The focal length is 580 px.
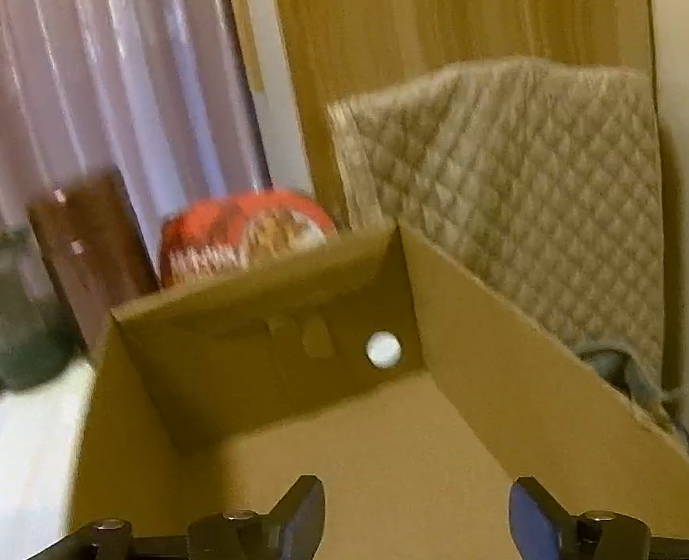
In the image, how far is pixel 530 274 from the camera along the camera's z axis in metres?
0.695

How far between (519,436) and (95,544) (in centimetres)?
26.3

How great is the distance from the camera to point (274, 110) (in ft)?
2.980

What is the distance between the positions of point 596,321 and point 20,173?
4.461 feet

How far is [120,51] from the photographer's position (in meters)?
1.256

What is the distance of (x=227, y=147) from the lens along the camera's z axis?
1.447 m

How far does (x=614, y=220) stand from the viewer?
27.24 inches

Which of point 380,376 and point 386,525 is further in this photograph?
point 380,376

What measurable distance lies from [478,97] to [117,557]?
635mm

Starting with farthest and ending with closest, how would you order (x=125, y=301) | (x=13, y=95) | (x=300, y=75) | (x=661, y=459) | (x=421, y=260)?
(x=13, y=95) → (x=300, y=75) → (x=125, y=301) → (x=421, y=260) → (x=661, y=459)

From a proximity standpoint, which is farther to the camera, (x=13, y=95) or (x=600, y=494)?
(x=13, y=95)

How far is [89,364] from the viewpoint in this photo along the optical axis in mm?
604

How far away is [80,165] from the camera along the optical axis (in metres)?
1.350

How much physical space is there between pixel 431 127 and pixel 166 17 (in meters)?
0.991

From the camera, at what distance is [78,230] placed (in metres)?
0.538

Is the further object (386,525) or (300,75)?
(300,75)

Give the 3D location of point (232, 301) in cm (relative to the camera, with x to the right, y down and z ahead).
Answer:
(-7.5, 1.4, 39.2)

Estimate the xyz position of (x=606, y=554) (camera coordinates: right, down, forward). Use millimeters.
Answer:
(39, 41, 75)

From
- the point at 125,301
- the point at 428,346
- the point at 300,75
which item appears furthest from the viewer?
the point at 300,75

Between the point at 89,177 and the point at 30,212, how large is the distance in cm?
7.2

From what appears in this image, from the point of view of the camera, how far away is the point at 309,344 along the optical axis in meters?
0.418

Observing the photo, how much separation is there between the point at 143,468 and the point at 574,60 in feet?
2.230

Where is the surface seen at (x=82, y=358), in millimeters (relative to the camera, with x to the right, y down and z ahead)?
(-302, 82, 621)
